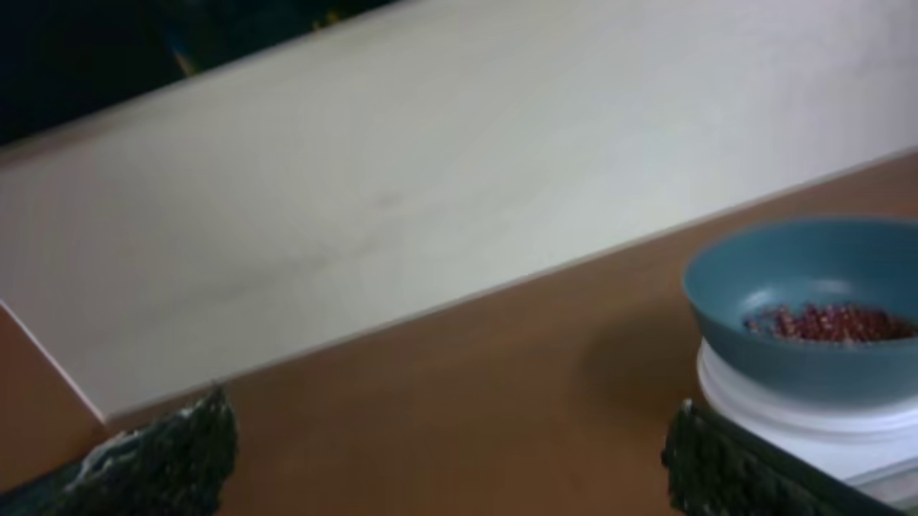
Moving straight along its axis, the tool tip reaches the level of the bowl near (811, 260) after 10.4 inches.
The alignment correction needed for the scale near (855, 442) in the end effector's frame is 9.4 inches to the right and 5.9 inches down.
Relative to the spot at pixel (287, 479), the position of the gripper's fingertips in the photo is higher.
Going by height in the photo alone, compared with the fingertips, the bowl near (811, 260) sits higher.
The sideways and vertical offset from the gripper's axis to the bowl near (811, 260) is 11.2 inches to the right and 3.6 inches down.
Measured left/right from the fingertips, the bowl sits 11.2 inches to the right.
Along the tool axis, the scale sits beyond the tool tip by 5.2 inches.
